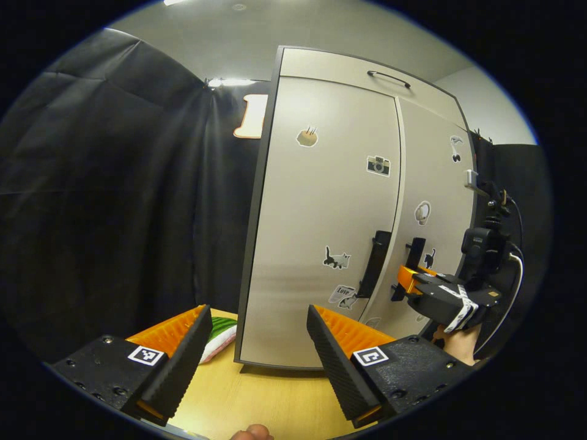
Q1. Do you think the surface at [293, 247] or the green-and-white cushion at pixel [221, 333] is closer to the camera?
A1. surface at [293, 247]

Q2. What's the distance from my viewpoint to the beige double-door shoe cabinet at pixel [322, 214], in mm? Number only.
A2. 328

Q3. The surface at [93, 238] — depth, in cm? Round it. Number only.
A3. 31

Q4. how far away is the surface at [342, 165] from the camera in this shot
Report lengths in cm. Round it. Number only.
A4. 32

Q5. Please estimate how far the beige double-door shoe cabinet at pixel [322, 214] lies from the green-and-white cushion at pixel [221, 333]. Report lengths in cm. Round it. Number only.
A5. 53

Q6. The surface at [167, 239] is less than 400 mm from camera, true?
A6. no

